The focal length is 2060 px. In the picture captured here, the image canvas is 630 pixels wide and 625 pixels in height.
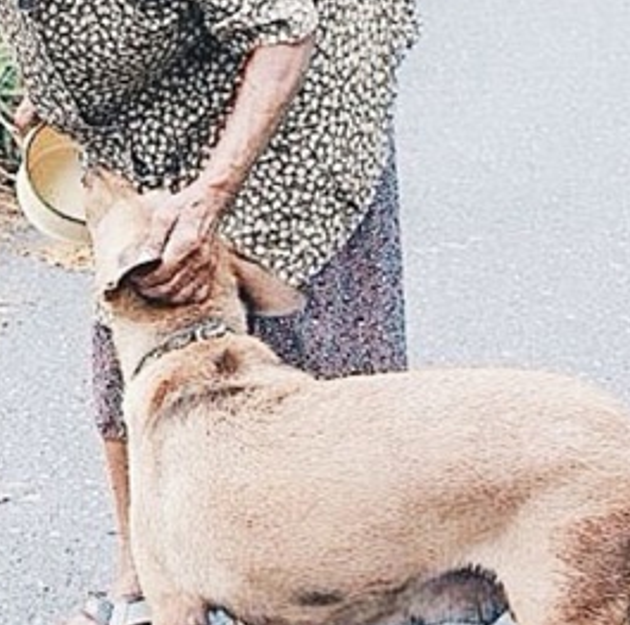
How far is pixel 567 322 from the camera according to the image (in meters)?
5.13

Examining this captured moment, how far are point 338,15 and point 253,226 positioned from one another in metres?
0.34

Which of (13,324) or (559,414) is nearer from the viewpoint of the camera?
(559,414)

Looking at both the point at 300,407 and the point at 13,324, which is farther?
the point at 13,324

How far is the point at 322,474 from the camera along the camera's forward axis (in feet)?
9.11

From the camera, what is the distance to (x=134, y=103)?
3.08 meters

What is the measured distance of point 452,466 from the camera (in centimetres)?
270

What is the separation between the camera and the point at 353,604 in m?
2.81

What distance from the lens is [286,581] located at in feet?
9.21

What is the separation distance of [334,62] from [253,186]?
0.22m

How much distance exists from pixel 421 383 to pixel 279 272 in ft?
1.25

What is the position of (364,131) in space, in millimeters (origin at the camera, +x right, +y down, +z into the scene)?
(75, -273, 3104)

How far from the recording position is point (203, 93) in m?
3.05

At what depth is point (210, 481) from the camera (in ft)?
9.38

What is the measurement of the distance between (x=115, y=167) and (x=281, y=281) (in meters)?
0.32

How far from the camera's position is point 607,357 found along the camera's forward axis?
489cm

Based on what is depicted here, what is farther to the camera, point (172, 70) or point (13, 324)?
point (13, 324)

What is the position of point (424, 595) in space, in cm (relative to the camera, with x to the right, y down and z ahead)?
(15, 38, 282)

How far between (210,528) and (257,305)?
0.42 m

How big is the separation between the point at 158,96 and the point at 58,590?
3.63ft

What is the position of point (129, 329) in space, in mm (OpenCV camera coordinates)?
(-268, 24, 2989)
